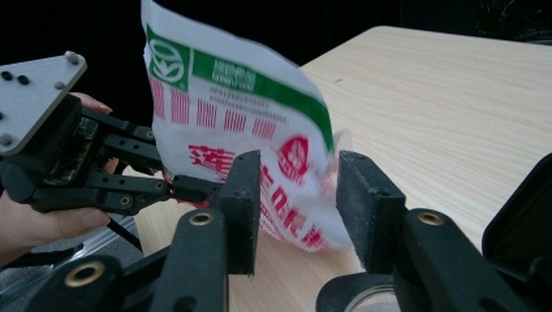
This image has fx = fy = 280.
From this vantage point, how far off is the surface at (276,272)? It's about 0.255m away.
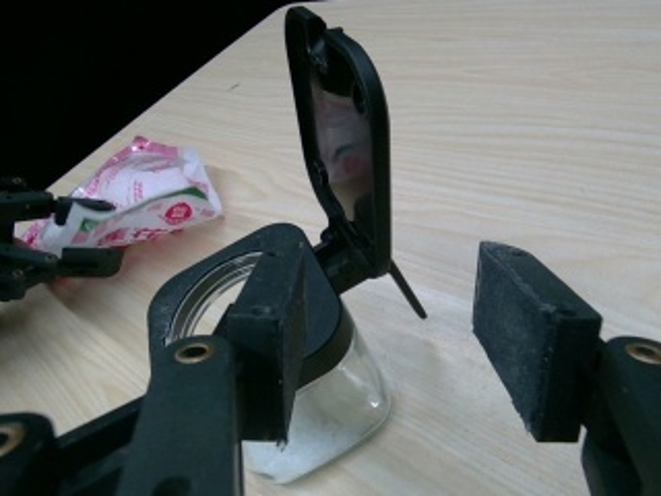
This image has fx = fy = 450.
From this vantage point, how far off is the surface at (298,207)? It's about 0.335m away.
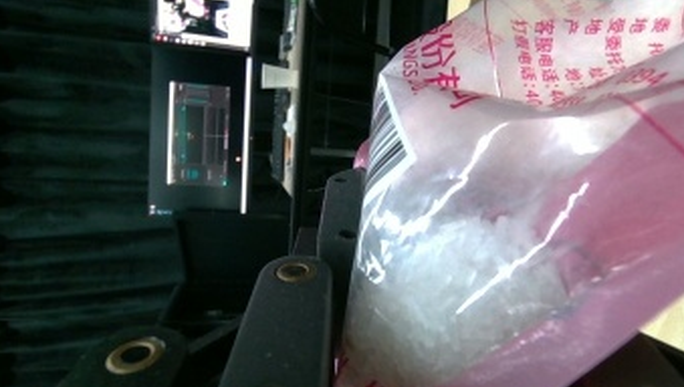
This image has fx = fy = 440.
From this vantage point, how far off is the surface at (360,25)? It's about 1.236m away.
